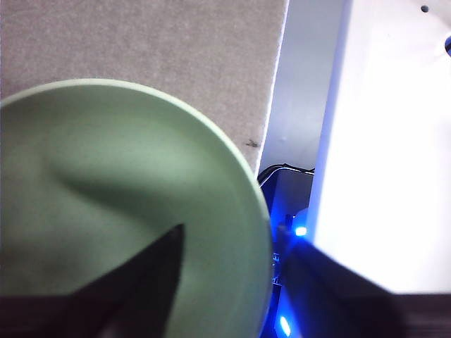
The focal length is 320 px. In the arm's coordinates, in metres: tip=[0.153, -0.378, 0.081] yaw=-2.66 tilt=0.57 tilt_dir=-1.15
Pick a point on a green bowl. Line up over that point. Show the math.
Green bowl: pixel (106, 162)
Where the gripper would land: (227, 234)
Offset right in the picture ~ -0.068 m
Offset up in the picture ~ 0.041 m
Picture right, in the arm's axes = (cos(yaw), sin(yaw)) = (cos(-2.66), sin(-2.66)) = (-0.886, -0.463)
Picture up, in the arm's axes = (-sin(yaw), cos(yaw)) = (0.463, -0.886)
Move = offset right * picture right + offset up * picture up = -0.068 * (-0.886, -0.463) + 0.041 * (0.463, -0.886) = (0.079, -0.005) m
New position = tip + move = (0.153, -0.378) + (0.079, -0.005) = (0.232, -0.383) m
Length of the move = sqrt(0.079**2 + (-0.005)**2) = 0.079 m
Already lined up (within 0.02 m)? 0.079 >= 0.02, so no
